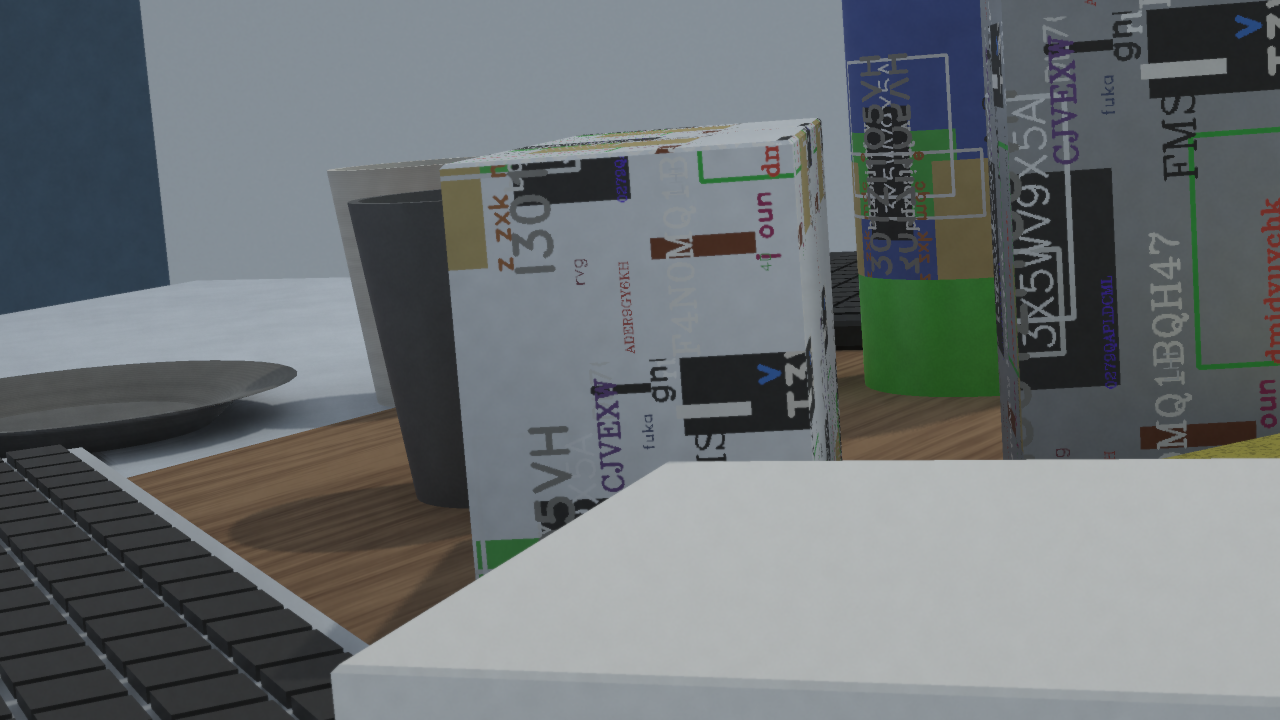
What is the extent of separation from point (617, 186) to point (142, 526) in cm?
17.6

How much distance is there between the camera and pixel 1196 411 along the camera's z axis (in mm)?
449

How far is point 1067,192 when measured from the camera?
44.6 cm

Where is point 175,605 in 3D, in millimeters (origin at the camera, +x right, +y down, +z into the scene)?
(-94, 49, 399)

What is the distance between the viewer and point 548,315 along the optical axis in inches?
14.24

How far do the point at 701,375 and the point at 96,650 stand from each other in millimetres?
126

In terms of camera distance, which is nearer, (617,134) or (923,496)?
(923,496)

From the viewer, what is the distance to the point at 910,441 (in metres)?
0.59

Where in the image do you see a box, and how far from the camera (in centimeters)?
[636,315], 36.0 centimeters

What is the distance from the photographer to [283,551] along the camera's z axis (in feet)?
1.67

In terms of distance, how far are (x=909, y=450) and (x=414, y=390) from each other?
0.483 feet

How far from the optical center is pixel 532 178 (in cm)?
35.8

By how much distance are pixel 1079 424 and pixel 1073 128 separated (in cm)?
6.7

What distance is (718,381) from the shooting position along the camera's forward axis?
36.0 centimetres

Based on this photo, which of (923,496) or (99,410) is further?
(99,410)

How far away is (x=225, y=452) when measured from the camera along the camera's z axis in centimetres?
66.8

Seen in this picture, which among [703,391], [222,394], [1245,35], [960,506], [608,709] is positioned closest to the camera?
[608,709]

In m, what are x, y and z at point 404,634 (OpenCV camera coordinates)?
(-0.029, 0.033, 0.240)
